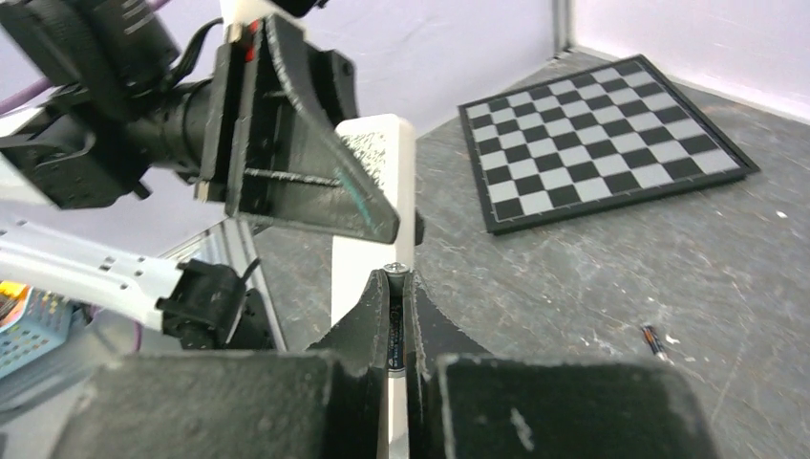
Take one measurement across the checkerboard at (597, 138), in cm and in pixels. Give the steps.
True size ≈ 31.2 cm
Edges: (473, 167), (702, 114)
Size in the image = √((702 − 473)² + (167 − 114)²) = 235 px
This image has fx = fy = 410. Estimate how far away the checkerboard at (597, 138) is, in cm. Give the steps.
Depth = focal length × true size / size in the image = 410 × 31.2 / 235 = 54.4 cm
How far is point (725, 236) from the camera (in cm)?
44.8
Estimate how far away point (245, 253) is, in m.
0.675
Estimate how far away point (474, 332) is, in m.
0.461
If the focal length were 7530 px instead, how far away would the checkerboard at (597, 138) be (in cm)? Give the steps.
Depth = focal length × true size / size in the image = 7530 × 31.2 / 235 = 999.7 cm
